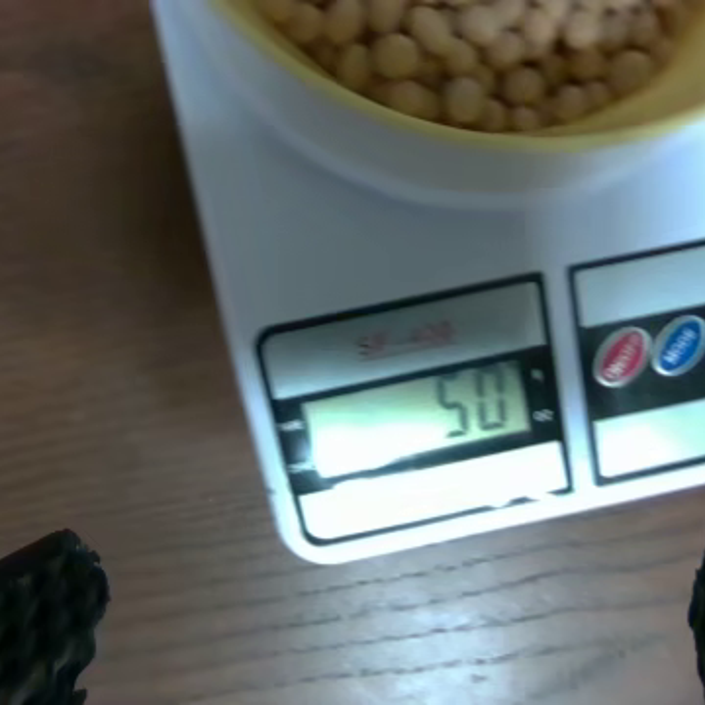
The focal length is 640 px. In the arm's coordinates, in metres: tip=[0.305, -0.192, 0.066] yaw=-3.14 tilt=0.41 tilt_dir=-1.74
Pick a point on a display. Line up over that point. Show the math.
Display: pixel (402, 420)
Spot straight below the gripper: (381, 478)
Gap right in the image ≈ 0.005 m
Gap up in the image ≈ 0.015 m
Image right, in the arm's axes = (cos(yaw), sin(yaw)) = (cos(-3.14), sin(-3.14)) = (-1.000, -0.002)
Image up, in the arm's axes = (-sin(yaw), cos(yaw)) = (0.002, -1.000)
Move = gap right × image right + gap up × image up = 0.005 × (-1.000, -0.002) + 0.015 × (0.002, -1.000) = (-0.005, -0.015) m
Goal = tip + move = (0.305, -0.192) + (-0.005, -0.015) = (0.300, -0.207) m
Length of the move = √((-0.005)² + (-0.015)²) = 0.016 m
Lined up before the move (within 0.02 m)? 0.016 < 0.02, so yes
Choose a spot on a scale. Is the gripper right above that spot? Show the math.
Scale: pixel (527, 363)
Spot straight below the gripper: (381, 478)
Gap right in the image ≈ 0.035 m
Gap up in the image ≈ 0.029 m
Image right, in the arm's axes = (cos(yaw), sin(yaw)) = (cos(-3.14), sin(-3.14)) = (-1.000, -0.002)
Image up, in the arm's axes = (-sin(yaw), cos(yaw)) = (0.002, -1.000)
Move = gap right × image right + gap up × image up = 0.035 × (-1.000, -0.002) + 0.029 × (0.002, -1.000) = (-0.035, -0.029) m
Goal = tip + move = (0.305, -0.192) + (-0.035, -0.029) = (0.270, -0.221) m
Length of the move = √((-0.035)² + (-0.029)²) = 0.045 m
Lined up (within 0.02 m)? 0.045 ≥ 0.02, so no
